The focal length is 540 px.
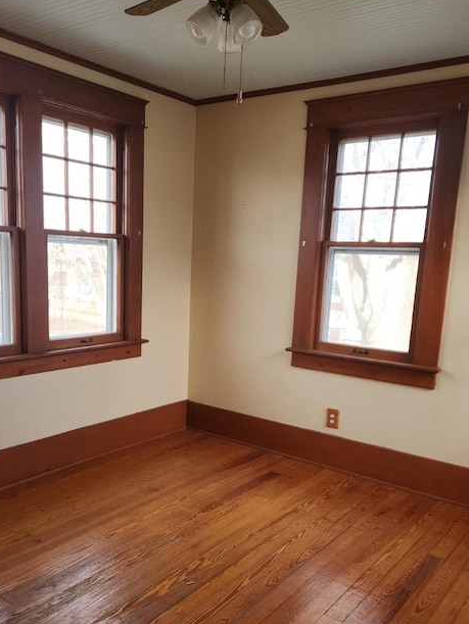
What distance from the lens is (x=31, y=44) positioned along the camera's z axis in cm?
317

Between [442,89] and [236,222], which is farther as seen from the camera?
[236,222]

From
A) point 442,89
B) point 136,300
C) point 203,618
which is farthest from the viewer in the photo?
point 136,300

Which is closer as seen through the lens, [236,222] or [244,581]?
[244,581]

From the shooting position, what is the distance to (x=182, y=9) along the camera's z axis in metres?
2.70

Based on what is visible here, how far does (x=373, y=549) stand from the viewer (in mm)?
2770

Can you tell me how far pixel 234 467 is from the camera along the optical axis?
12.4 ft

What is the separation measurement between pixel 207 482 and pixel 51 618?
5.08 ft

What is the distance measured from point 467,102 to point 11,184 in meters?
2.68

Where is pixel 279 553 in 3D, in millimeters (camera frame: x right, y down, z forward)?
(227, 1218, 2674)

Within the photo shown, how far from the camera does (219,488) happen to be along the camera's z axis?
134 inches

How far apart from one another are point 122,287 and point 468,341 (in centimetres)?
231

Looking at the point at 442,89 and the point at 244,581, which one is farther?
the point at 442,89

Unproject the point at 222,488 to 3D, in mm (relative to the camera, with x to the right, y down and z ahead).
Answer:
(-79, 1138, 3418)

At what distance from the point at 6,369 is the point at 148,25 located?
204cm

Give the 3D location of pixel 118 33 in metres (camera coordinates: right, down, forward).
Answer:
(-0.63, -1.50, 3.05)

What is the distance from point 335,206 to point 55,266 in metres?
1.93

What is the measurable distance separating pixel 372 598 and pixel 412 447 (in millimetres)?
1393

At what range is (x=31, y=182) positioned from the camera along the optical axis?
3232mm

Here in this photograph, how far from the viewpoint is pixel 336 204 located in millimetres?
3868

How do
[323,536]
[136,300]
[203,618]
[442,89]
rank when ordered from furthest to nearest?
1. [136,300]
2. [442,89]
3. [323,536]
4. [203,618]

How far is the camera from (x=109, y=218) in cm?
383

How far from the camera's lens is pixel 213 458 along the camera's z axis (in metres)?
3.95
